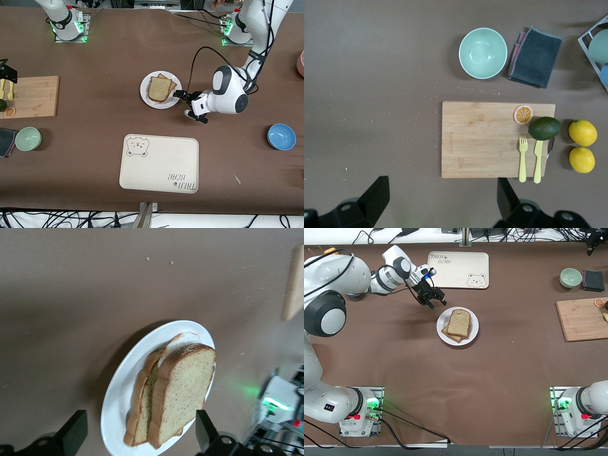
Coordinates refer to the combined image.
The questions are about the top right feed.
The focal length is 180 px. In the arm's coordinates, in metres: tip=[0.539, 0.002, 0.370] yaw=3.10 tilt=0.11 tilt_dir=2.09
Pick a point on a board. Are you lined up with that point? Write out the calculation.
Board: pixel (489, 137)
Spot straight below the gripper: (444, 109)
Gap right in the image ≈ 0.130 m
Gap up in the image ≈ -0.089 m
Image right, in the arm's axes = (cos(yaw), sin(yaw)) = (cos(3.10), sin(3.10)) = (-0.999, 0.042)
Image up, in the arm's axes = (-sin(yaw), cos(yaw)) = (-0.042, -0.999)
Move = gap right × image right + gap up × image up = 0.130 × (-0.999, 0.042) + (-0.089) × (-0.042, -0.999) = (-0.126, 0.094) m
Target = tip + move = (0.539, 0.002) + (-0.126, 0.094) = (0.413, 0.096) m
Length of the move = √((-0.126)² + 0.094²) = 0.157 m
Lined up (within 0.02 m)? 0.157 ≥ 0.02, so no
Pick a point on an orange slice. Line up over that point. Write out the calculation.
Orange slice: pixel (523, 114)
Spot straight below the gripper: (444, 109)
Gap right in the image ≈ 0.225 m
Gap up in the image ≈ -0.020 m
Image right, in the arm's axes = (cos(yaw), sin(yaw)) = (cos(3.10), sin(3.10)) = (-0.999, 0.042)
Image up, in the arm's axes = (-sin(yaw), cos(yaw)) = (-0.042, -0.999)
Move = gap right × image right + gap up × image up = 0.225 × (-0.999, 0.042) + (-0.020) × (-0.042, -0.999) = (-0.224, 0.029) m
Target = tip + move = (0.539, 0.002) + (-0.224, 0.029) = (0.315, 0.031) m
Length of the move = √((-0.224)² + 0.029²) = 0.226 m
Lined up before the move (within 0.02 m)? 0.226 ≥ 0.02, so no
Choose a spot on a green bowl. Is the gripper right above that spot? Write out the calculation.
Green bowl: pixel (483, 53)
Spot straight below the gripper: (444, 109)
Gap right in the image ≈ 0.106 m
Gap up in the image ≈ 0.151 m
Image right, in the arm's axes = (cos(yaw), sin(yaw)) = (cos(3.10), sin(3.10)) = (-0.999, 0.042)
Image up, in the arm's axes = (-sin(yaw), cos(yaw)) = (-0.042, -0.999)
Move = gap right × image right + gap up × image up = 0.106 × (-0.999, 0.042) + 0.151 × (-0.042, -0.999) = (-0.112, -0.146) m
Target = tip + move = (0.539, 0.002) + (-0.112, -0.146) = (0.427, -0.144) m
Length of the move = √((-0.112)² + (-0.146)²) = 0.184 m
Lined up (within 0.02 m)? 0.184 ≥ 0.02, so no
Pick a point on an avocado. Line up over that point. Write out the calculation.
Avocado: pixel (545, 127)
Spot straight below the gripper: (444, 109)
Gap right in the image ≈ 0.264 m
Gap up in the image ≈ -0.045 m
Image right, in the arm's axes = (cos(yaw), sin(yaw)) = (cos(3.10), sin(3.10)) = (-0.999, 0.042)
Image up, in the arm's axes = (-sin(yaw), cos(yaw)) = (-0.042, -0.999)
Move = gap right × image right + gap up × image up = 0.264 × (-0.999, 0.042) + (-0.045) × (-0.042, -0.999) = (-0.262, 0.056) m
Target = tip + move = (0.539, 0.002) + (-0.262, 0.056) = (0.277, 0.058) m
Length of the move = √((-0.262)² + 0.056²) = 0.268 m
Lined up before the move (within 0.02 m)? 0.268 ≥ 0.02, so no
